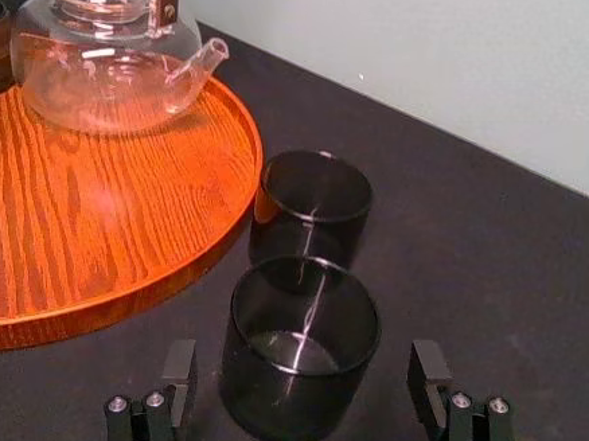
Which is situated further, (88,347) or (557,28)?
(557,28)

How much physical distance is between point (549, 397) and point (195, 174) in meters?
0.258

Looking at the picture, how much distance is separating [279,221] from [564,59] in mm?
290

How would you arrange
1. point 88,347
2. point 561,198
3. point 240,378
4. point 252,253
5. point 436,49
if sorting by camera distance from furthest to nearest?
1. point 436,49
2. point 561,198
3. point 252,253
4. point 88,347
5. point 240,378

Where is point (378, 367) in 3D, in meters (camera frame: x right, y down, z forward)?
(0.044, 0.077, 0.282)

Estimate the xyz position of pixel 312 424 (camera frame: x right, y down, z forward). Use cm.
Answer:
(0.8, 8.8, 23.3)

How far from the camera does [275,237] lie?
295mm

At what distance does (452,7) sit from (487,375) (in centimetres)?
31.1

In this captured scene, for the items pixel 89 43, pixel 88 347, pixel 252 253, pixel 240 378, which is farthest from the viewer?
pixel 89 43

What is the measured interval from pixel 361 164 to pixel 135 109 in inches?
7.03

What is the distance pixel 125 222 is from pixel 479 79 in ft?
1.066

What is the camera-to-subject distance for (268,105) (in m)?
0.474

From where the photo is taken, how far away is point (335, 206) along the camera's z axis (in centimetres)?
33.6

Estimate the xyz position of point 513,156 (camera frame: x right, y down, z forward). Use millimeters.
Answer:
(198, -58, 479)

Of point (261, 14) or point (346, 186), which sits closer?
point (346, 186)

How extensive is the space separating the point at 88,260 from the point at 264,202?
10.6 centimetres

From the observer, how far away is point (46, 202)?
1.079 ft

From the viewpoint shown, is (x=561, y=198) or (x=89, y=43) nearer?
(x=89, y=43)

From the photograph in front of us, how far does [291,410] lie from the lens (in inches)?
8.84

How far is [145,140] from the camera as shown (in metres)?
0.397

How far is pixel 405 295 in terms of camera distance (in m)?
0.324

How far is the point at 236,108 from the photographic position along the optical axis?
43.5cm

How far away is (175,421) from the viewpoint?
152mm
